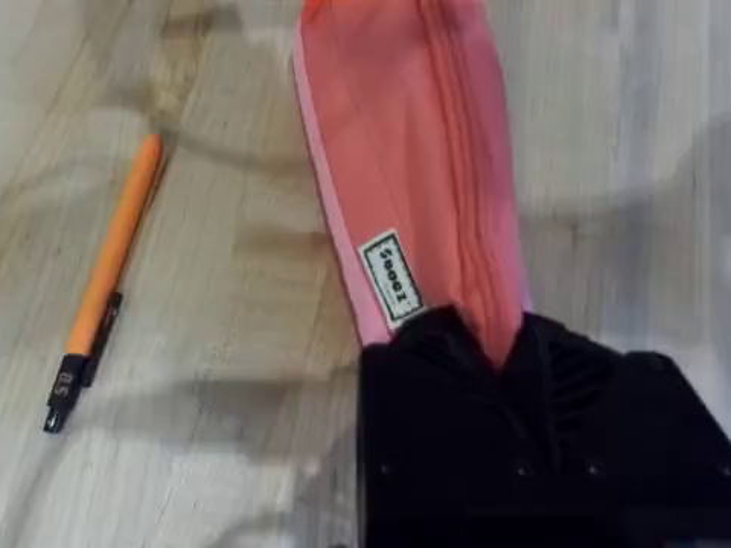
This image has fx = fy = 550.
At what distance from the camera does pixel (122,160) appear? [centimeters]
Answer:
27.3 cm
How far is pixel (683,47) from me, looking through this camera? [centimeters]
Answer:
33.5 cm
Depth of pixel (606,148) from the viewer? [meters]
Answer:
0.307 m
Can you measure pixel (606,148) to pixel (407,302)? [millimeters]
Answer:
167 mm
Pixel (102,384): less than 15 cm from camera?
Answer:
no
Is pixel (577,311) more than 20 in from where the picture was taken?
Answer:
no
